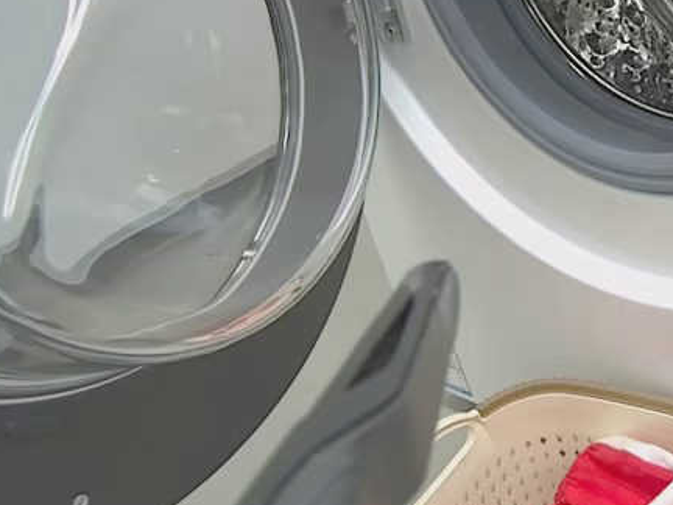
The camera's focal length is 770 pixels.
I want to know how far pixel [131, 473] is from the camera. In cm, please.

40.2 centimetres

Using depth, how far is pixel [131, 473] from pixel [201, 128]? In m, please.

0.163 metres

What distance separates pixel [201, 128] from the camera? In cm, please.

38.8 centimetres

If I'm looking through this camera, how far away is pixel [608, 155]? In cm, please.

44.7 centimetres

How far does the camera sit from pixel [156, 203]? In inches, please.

14.6 inches

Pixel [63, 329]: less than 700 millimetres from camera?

Yep

